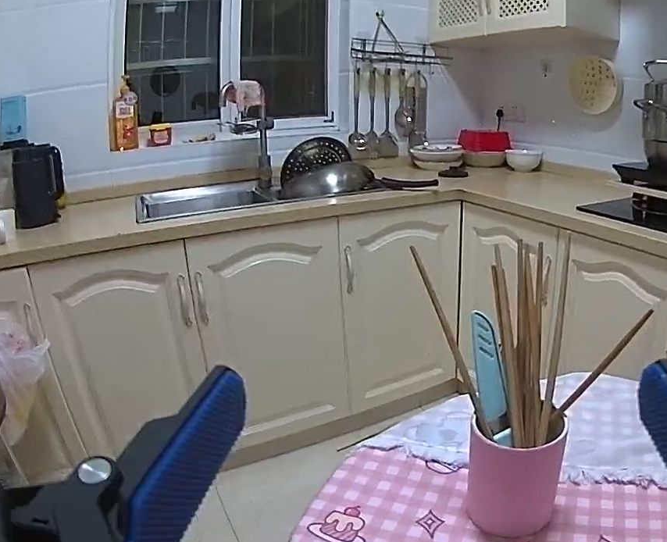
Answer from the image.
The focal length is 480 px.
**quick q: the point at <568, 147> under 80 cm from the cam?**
No.

